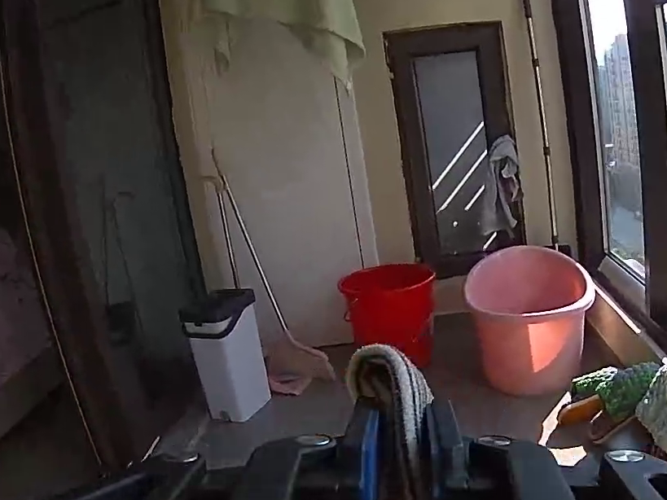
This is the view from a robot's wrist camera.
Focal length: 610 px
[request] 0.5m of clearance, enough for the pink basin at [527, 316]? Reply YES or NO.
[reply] YES
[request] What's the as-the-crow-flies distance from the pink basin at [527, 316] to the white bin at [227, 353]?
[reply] approx. 90.7cm
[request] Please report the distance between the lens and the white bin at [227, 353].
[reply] approx. 181.2cm
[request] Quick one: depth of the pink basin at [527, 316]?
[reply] approx. 170.6cm
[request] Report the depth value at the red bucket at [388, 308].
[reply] approx. 199.7cm
